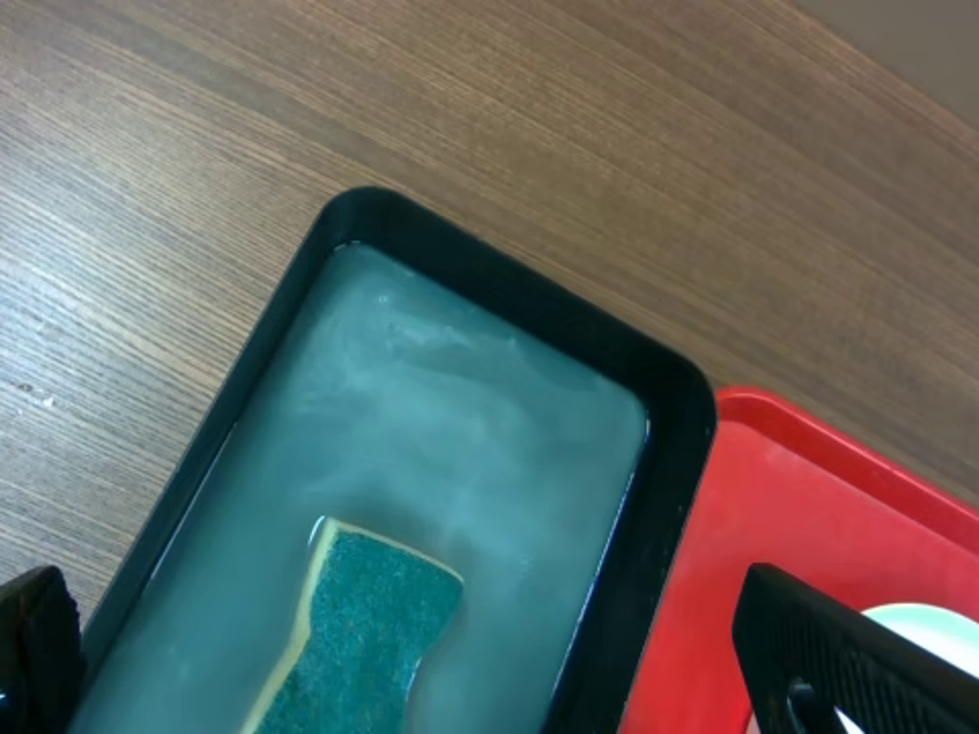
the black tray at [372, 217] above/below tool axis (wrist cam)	0.8cm up.
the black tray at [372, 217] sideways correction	1.4cm to the left.
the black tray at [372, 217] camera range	27.5cm.
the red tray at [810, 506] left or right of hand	Right.
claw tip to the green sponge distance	15.6cm.
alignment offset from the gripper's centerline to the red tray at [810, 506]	20.0cm to the right, then 13.3cm down.
